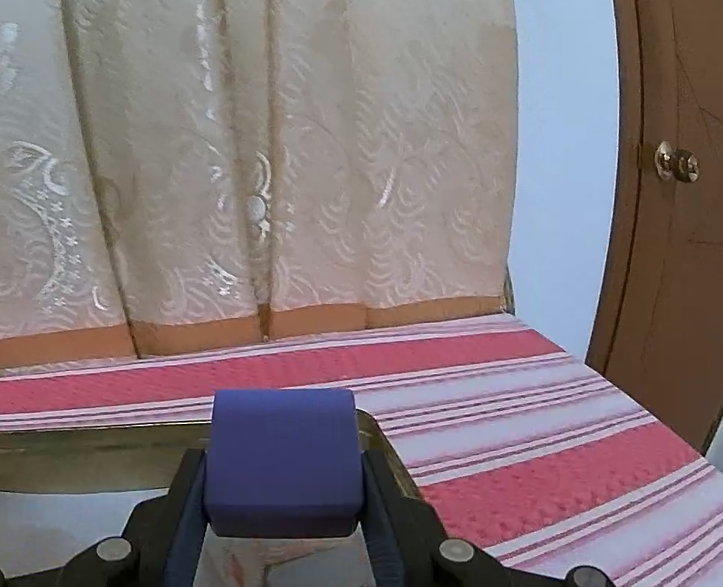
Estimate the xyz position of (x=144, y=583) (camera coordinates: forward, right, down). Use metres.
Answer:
(0.060, -0.035, 0.049)

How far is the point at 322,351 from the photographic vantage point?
1.271ft

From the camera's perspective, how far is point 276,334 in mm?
397

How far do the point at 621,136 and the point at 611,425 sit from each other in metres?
0.45

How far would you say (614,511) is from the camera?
0.22 meters

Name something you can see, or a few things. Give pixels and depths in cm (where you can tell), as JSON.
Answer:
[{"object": "round knob", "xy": [680, 165]}, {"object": "blue block", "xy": [281, 464], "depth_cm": 10.4}]

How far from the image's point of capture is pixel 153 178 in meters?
0.32

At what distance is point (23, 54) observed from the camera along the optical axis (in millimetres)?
231

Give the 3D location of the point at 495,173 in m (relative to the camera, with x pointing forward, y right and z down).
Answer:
(0.412, 0.128, -0.113)

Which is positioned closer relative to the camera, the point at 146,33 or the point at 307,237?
the point at 146,33

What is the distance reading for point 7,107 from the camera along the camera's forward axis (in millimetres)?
242

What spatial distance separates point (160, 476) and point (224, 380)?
13.4 centimetres

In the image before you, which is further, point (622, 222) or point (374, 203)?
point (622, 222)

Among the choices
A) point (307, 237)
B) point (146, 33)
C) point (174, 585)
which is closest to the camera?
point (174, 585)

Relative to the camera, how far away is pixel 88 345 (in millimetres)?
336

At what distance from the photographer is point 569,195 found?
556mm

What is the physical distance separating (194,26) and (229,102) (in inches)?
2.55

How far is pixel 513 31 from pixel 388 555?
1.385 ft
